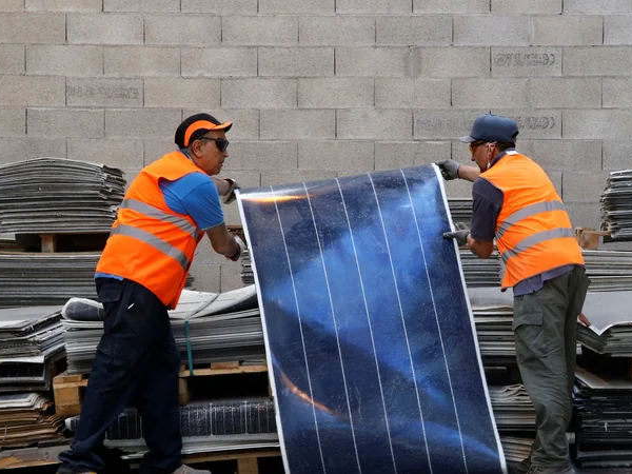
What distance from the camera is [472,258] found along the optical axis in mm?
6192

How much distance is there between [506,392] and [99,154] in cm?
496

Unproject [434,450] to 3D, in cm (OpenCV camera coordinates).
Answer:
(66, 118, 446)

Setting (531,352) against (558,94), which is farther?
(558,94)

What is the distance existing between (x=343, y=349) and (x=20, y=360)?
6.48 feet

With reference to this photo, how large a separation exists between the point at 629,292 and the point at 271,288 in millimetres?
2743

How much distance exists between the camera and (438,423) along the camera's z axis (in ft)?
14.8

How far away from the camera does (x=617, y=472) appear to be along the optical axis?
471cm

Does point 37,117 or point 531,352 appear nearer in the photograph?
point 531,352

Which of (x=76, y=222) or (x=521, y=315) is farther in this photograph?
(x=76, y=222)

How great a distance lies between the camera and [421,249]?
4.83 m

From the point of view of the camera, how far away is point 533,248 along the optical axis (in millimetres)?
4489

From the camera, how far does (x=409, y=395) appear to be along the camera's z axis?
456 centimetres

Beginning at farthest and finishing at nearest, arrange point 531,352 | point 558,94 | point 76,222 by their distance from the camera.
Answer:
point 558,94, point 76,222, point 531,352

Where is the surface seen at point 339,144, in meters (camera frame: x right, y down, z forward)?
(0.23, -0.91, 7.96)

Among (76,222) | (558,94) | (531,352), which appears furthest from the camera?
(558,94)

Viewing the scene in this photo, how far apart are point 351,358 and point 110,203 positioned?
289 cm

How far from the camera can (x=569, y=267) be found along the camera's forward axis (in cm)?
447

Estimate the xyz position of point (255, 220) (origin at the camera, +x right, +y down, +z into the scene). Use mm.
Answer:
(-365, -99, 4920)

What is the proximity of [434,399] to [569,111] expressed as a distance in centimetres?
431

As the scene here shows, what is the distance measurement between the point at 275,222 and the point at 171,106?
11.6ft

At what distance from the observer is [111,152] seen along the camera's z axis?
809cm

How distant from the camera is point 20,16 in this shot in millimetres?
8043
